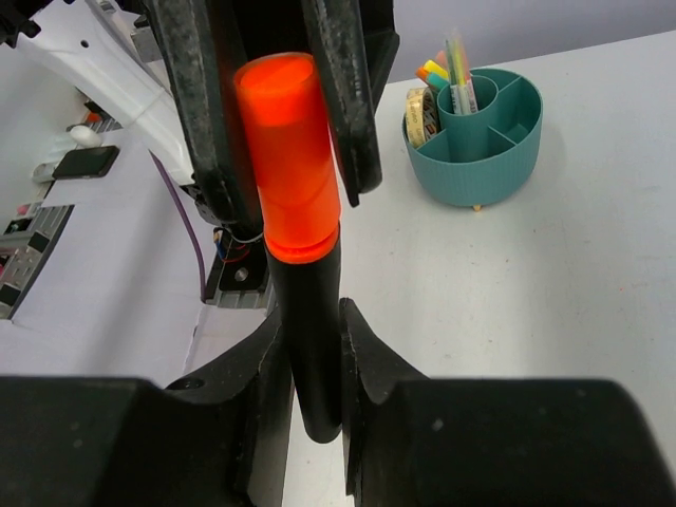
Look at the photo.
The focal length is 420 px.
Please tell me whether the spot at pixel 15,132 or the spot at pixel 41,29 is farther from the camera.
When the spot at pixel 15,132 and the spot at pixel 41,29 are compared by camera distance, the farther is the spot at pixel 15,132.

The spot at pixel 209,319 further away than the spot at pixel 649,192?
yes

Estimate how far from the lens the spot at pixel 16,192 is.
Relative to the camera, the spot at pixel 16,192 sits at a depth of 2015 mm.

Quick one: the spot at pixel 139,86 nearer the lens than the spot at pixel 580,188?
yes

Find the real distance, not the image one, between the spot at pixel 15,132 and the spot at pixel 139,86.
Straight-line distance, the spot at pixel 15,132 to the spot at pixel 139,86: 2133 mm.

